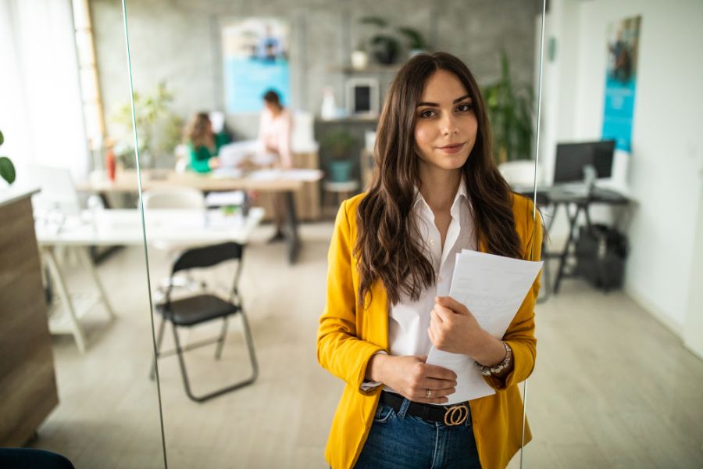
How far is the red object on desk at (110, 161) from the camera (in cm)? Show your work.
Opposite edges: (109, 146), (112, 181)
True size ≈ 14.9 cm
Size in the image = √((112 - 109)² + (181 - 146)²) = 35 px
Focal length ≈ 560 px
Depth = focal length · true size / size in the image = 560 · 14.9 / 35 = 238.4 cm
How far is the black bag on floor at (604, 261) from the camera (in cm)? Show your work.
Opposite edges: (602, 223), (602, 290)
True size ≈ 34.3 cm
Size in the image = 290 - 223 = 67 px
Depth = focal length · true size / size in the image = 560 · 34.3 / 67 = 286.7 cm
